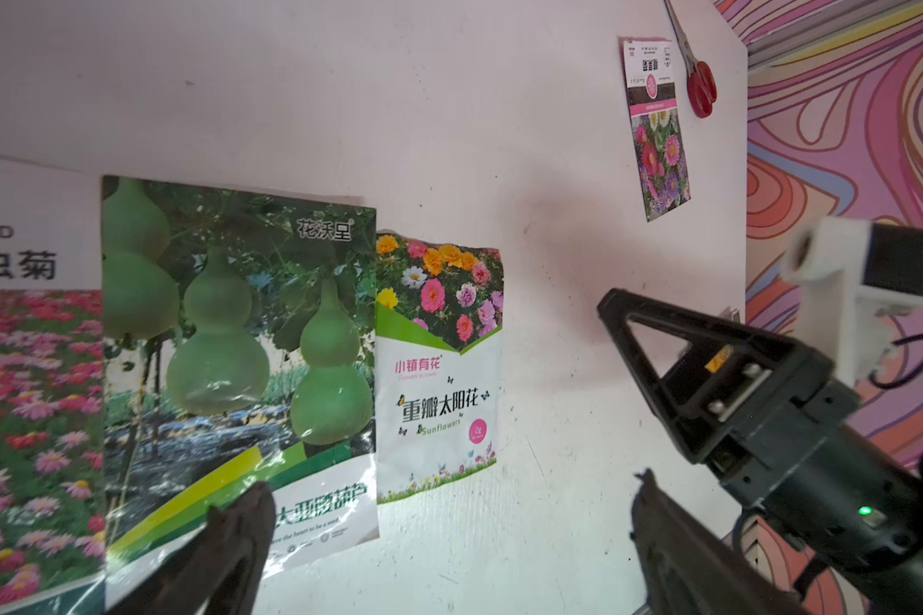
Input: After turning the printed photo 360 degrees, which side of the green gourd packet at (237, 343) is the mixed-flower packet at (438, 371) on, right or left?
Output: right
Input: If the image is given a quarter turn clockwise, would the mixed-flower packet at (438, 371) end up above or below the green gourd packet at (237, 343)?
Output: below
